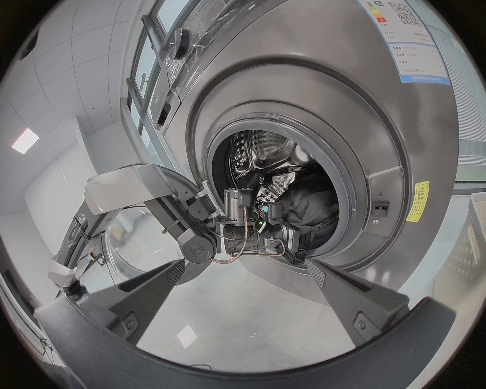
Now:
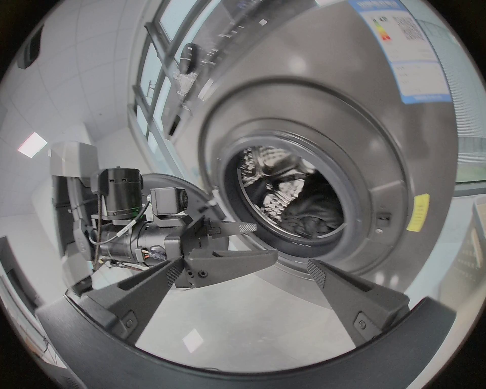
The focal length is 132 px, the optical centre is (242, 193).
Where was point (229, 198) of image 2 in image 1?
[218, 188]
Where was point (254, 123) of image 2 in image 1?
[246, 106]
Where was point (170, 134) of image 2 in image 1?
[159, 123]
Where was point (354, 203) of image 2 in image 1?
[350, 192]
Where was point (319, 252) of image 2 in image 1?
[312, 246]
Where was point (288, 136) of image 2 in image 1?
[281, 119]
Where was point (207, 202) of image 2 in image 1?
[196, 194]
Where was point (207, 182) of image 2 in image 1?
[196, 173]
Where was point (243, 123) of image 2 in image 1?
[234, 107]
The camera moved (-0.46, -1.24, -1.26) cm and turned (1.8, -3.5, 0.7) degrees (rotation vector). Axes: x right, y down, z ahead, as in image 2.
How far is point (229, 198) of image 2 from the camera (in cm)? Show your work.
Same point in image 1: (218, 188)
Lens distortion: small
Corrected for the turn = (218, 188) rotated by (-1.8, 3.5, -0.7) degrees = (226, 192)
Disparity in y = 192 - 198 = -6 px, too small to triangulate
Estimated depth ≈ 35.5 cm
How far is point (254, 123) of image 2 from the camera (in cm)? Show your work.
Same point in image 1: (246, 106)
Lens distortion: too large to triangulate
Estimated depth ≈ 17.7 cm
